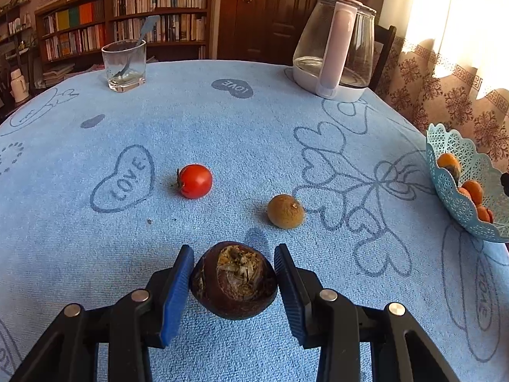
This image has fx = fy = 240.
Using a heat-style depth colormap where near is light and far is dark, would the dark brown fruit seen at (233,280) or the kettle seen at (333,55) be the lighter patch? Pick the kettle or the dark brown fruit seen at (233,280).
A. the dark brown fruit
B. the kettle
A.
Between the dark brown fruit seen at (233,280) and the kettle, which has the larger pixel column number, counting from the image's left edge: the dark brown fruit seen at (233,280) or the kettle?
A. the dark brown fruit
B. the kettle
B.
If a spotlight sweeping sideways lit the dark brown fruit seen at (233,280) first and then the kettle, which way was it moving, left or right?
A. right
B. left
A.
